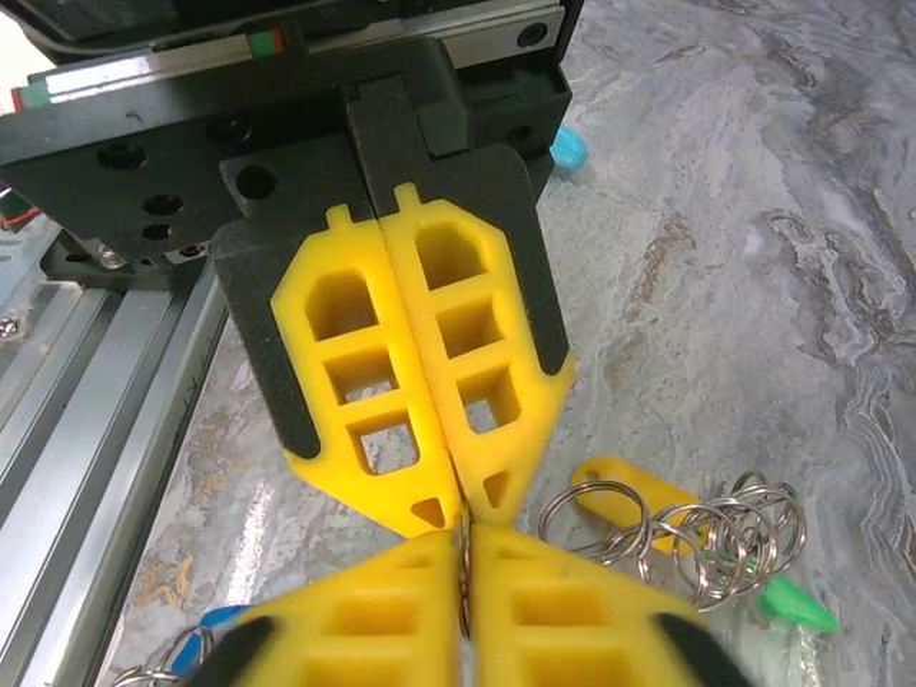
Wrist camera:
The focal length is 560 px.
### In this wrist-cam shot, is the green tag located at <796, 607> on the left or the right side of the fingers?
Right, as far as I can tell.

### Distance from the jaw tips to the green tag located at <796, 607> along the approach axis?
Roughly 4.8 centimetres ahead of the tips.

